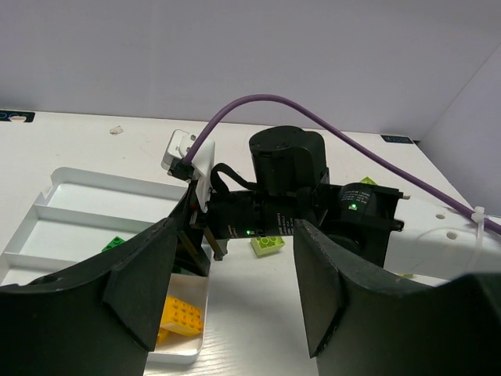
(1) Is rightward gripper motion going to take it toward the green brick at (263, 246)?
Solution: Yes
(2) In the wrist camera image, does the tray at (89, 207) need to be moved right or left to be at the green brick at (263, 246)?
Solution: Right
